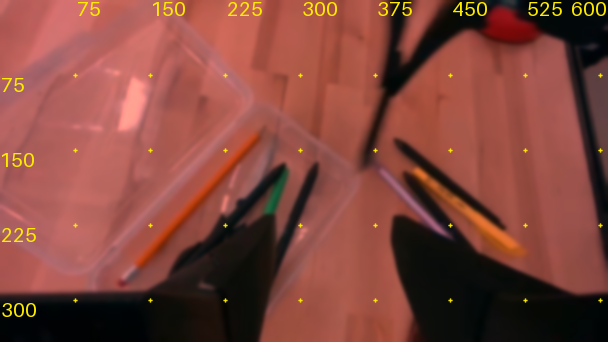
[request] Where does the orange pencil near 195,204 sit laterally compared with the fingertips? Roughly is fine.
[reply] 0.12 m left to line up with the orange pencil near 195,204.
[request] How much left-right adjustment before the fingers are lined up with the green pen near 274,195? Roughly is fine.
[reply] It's 0.04 m left.
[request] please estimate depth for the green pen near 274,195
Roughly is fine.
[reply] Around 0.30 m.
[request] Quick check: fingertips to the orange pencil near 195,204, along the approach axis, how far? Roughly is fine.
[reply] About 0.17 m.
